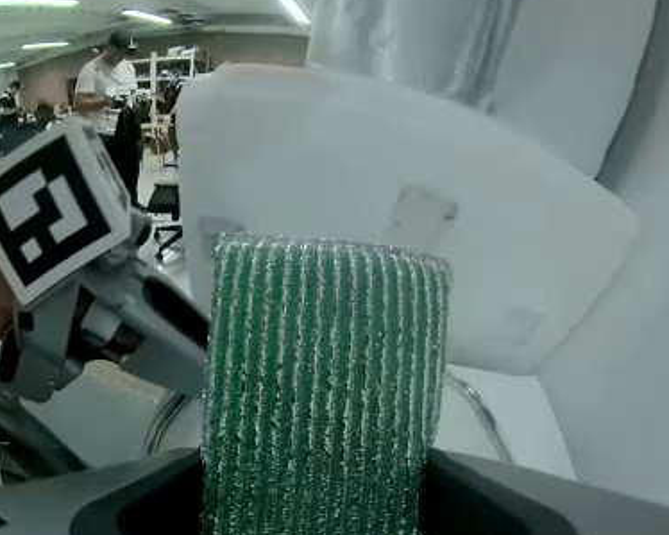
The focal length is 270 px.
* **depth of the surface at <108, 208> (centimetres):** 9.8
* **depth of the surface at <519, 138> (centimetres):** 21.4
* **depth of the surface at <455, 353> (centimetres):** 33.0
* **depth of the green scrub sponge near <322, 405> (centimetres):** 6.7
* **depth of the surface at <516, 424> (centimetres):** 22.7
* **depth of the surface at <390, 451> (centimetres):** 6.5
